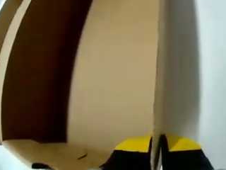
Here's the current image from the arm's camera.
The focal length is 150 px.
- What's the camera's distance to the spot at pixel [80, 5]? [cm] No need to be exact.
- Roughly 21 centimeters from the viewpoint.
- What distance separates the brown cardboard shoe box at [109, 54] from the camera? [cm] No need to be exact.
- Approximately 18 centimeters.
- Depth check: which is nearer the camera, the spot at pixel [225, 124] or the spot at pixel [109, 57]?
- I'd say the spot at pixel [225, 124].
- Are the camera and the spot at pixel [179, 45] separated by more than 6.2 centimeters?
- yes
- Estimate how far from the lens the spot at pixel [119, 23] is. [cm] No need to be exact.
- Approximately 18 centimeters.
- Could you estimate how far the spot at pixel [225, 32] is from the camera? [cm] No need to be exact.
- Maybe 13 centimeters.
